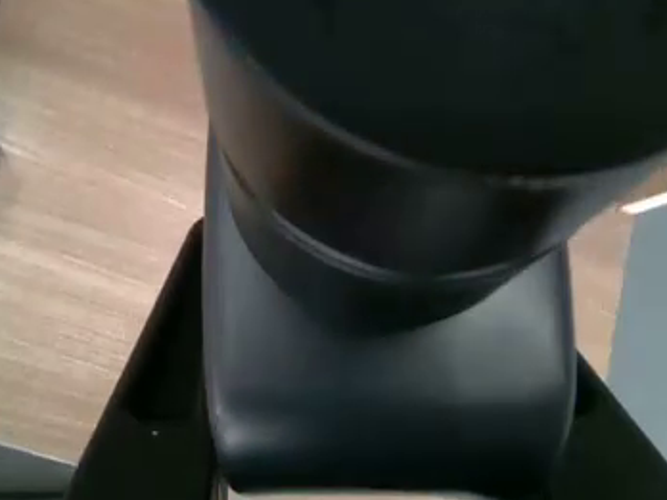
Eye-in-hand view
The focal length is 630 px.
Please report the distance between the lens and the surface at (10, 491). Approximately 106.2 centimetres.
Please report the distance between the lens and the surface at (64, 223). Approximately 44.8 centimetres.
Please report the distance between the lens and the surface at (390, 341). Approximately 7.0 centimetres.
Please report the distance between the lens and the surface at (263, 238). Approximately 6.1 centimetres.
